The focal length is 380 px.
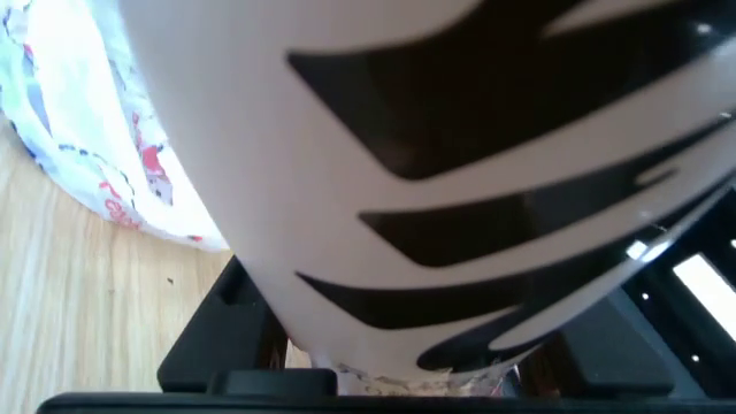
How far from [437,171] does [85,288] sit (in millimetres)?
284

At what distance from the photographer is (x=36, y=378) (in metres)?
0.19

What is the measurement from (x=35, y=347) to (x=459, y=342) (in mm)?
239

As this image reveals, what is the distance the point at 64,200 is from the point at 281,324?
0.27 metres

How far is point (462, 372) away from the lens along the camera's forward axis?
0.07 meters

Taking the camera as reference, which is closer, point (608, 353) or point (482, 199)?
point (482, 199)

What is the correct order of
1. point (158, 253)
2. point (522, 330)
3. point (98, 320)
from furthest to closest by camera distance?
point (158, 253) → point (98, 320) → point (522, 330)

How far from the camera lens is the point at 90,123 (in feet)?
0.84

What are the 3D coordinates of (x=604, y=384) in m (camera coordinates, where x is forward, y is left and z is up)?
(0.064, -0.041, -0.030)

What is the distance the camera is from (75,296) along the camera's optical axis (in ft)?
0.77

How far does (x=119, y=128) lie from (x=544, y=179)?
29.5cm

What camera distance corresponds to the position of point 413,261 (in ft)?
0.16

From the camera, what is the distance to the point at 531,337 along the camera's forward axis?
0.07 meters

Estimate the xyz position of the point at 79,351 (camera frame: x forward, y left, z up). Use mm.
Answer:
(218, 169, -84)

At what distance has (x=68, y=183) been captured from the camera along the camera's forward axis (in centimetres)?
25.9

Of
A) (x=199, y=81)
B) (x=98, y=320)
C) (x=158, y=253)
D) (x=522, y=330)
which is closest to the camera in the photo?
(x=199, y=81)

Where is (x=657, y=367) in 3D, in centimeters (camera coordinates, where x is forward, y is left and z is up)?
(6.7, -5.2, -2.9)

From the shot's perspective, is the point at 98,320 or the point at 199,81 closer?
the point at 199,81

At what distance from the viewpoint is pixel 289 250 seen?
0.05 meters

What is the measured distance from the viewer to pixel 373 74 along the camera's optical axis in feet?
0.12

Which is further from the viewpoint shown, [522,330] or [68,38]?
[68,38]

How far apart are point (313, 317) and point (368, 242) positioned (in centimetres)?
2.5

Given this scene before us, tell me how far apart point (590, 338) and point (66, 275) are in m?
0.28
